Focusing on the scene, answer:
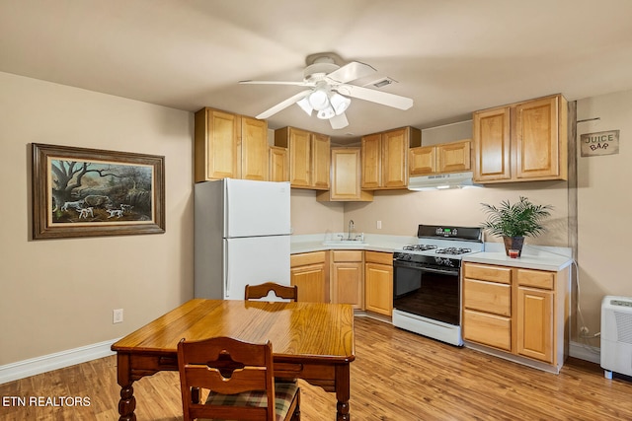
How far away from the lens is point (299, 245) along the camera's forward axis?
420 centimetres

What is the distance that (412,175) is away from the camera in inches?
153

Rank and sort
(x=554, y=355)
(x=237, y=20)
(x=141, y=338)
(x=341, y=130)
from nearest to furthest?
(x=141, y=338)
(x=237, y=20)
(x=554, y=355)
(x=341, y=130)

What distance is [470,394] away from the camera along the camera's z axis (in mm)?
2379

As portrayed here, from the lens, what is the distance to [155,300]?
3227 mm

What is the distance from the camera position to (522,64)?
2.28 meters

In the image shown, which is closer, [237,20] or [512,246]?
[237,20]

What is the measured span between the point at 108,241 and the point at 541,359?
3.91 m

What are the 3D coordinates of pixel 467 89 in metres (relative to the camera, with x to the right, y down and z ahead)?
(1.28, -1.03, 2.74)

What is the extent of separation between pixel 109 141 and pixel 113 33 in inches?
52.1

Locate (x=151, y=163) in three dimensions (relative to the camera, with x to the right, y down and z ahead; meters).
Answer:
(-1.61, -0.46, 3.17)

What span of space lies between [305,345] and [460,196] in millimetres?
3075

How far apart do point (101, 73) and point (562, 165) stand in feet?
12.7

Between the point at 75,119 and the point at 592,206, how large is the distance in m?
4.62

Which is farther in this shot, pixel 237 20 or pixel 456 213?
pixel 456 213

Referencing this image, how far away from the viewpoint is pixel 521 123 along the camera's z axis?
9.87 ft

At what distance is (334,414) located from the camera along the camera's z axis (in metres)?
2.16

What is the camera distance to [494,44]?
2.01 metres

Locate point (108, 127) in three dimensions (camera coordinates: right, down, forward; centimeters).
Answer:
(-189, -75, 295)

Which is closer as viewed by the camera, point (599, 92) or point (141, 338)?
point (141, 338)

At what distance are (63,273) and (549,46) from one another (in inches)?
158

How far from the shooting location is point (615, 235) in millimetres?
2809

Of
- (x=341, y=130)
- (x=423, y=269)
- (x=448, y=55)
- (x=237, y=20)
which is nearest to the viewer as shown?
(x=237, y=20)
